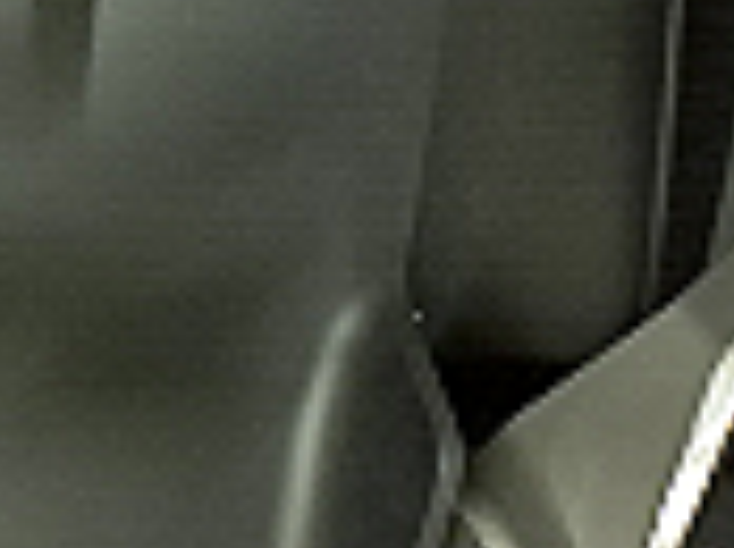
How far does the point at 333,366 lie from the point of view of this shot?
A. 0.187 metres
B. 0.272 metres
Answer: B. 0.272 metres
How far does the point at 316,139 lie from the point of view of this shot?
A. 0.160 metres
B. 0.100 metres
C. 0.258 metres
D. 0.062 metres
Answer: C. 0.258 metres
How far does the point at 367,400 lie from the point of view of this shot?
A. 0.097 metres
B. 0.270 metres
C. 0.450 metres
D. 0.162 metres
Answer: B. 0.270 metres
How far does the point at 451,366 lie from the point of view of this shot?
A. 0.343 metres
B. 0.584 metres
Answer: A. 0.343 metres
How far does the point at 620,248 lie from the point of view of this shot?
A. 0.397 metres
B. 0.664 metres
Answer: A. 0.397 metres
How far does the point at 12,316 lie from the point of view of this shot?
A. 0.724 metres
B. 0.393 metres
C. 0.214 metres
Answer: C. 0.214 metres
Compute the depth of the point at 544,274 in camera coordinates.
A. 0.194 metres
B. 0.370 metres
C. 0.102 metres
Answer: B. 0.370 metres
